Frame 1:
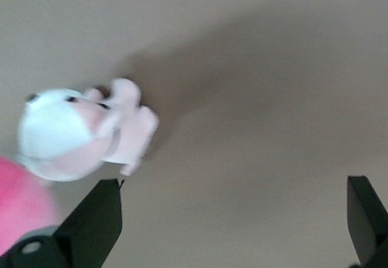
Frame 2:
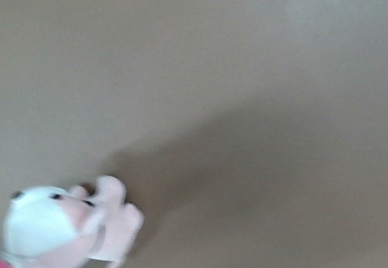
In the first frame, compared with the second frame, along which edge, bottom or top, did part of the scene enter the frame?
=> bottom
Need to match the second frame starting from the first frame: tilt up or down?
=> up
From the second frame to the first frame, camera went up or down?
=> down
